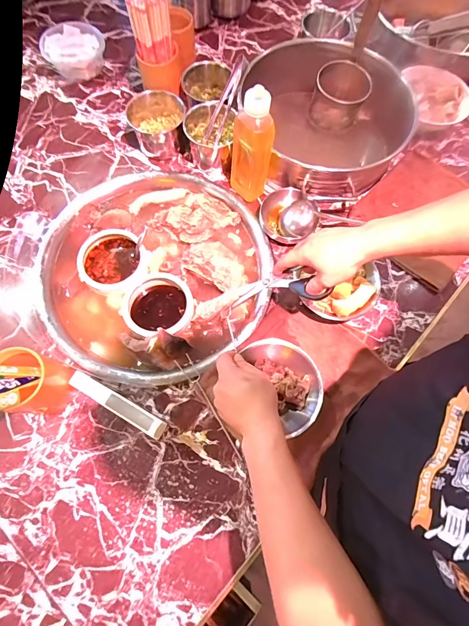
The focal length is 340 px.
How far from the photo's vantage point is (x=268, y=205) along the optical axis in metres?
0.683

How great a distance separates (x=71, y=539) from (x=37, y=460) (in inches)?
5.05

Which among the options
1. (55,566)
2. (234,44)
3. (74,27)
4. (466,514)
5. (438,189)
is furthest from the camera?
(234,44)

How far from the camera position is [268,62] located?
82.3 cm

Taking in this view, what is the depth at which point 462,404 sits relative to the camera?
0.917 feet

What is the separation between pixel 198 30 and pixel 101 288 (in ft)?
2.603

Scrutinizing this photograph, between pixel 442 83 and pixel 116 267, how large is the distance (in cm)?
80.0

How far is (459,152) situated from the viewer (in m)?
0.754

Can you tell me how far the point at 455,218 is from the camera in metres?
0.381

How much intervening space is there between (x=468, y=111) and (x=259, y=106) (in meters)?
0.520

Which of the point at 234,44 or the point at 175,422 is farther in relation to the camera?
the point at 234,44

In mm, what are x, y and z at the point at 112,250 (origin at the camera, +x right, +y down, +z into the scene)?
(-235, -121, 648)

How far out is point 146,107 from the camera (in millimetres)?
717

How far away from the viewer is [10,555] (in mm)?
484

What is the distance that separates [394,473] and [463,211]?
0.959ft

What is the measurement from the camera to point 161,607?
472mm

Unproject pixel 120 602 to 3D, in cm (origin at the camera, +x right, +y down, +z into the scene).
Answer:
(-16.0, 40.5, 47.2)

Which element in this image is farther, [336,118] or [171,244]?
[336,118]

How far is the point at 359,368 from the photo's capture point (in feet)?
1.925

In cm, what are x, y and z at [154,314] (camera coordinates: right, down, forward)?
(-15.3, 0.4, 64.4)

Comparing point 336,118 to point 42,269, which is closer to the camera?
point 42,269

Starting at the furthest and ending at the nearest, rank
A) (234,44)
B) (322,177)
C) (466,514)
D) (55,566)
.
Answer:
(234,44) → (322,177) → (55,566) → (466,514)

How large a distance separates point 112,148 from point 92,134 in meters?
0.066
